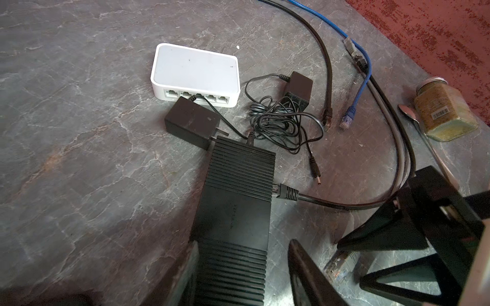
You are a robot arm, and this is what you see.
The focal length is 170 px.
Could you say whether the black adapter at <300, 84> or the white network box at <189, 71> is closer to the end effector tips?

the white network box

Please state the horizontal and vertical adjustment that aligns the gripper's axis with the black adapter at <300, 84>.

right: 8.6 cm; up: 5.7 cm

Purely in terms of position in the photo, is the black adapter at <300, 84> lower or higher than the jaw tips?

higher

